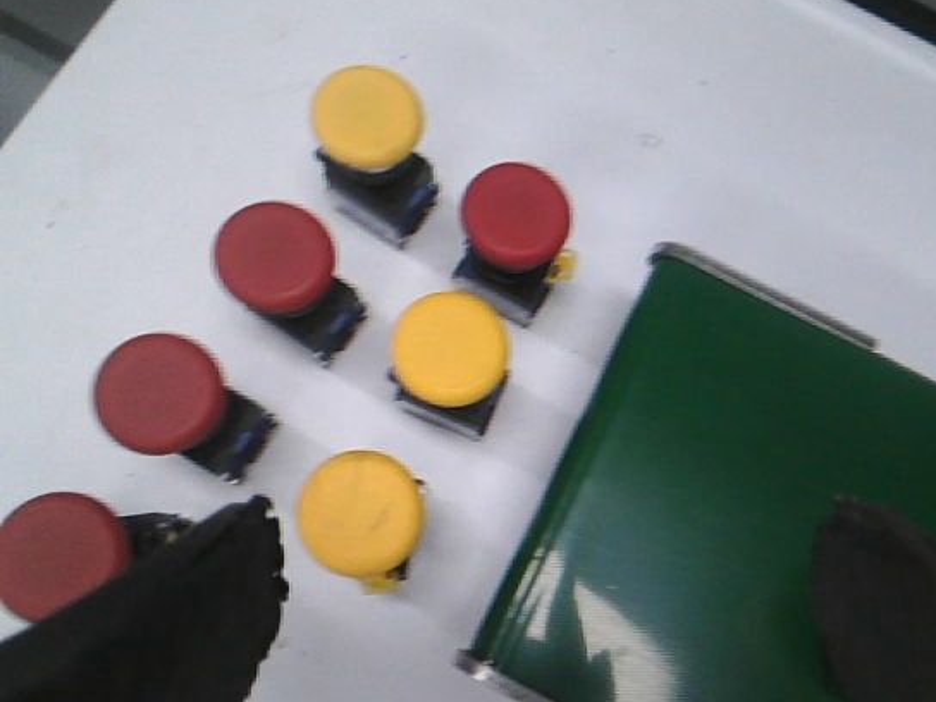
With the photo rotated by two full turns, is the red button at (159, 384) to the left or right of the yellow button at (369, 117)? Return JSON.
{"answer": "left"}

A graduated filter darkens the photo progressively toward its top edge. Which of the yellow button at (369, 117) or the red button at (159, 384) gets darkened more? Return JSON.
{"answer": "the yellow button"}

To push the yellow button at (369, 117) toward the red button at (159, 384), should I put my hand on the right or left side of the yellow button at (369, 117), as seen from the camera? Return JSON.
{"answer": "right"}

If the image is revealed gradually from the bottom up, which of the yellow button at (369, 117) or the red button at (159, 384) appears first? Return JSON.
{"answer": "the red button"}

